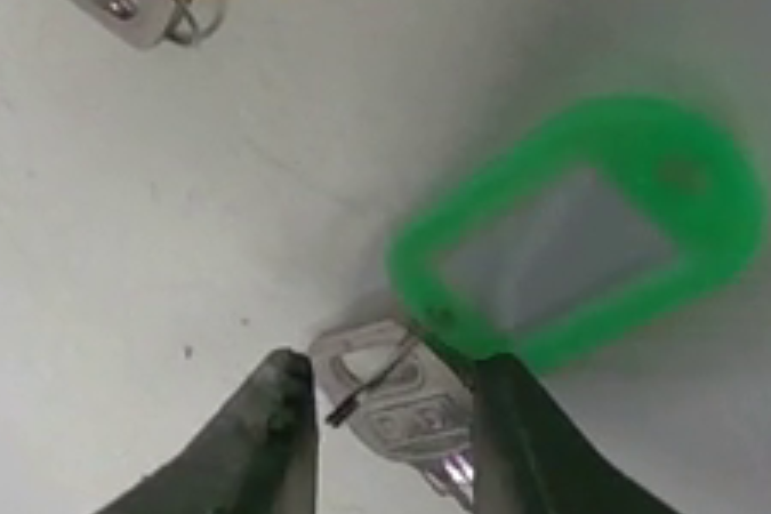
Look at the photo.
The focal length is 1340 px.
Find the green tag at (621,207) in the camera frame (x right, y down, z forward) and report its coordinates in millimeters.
[20, -2, 128]
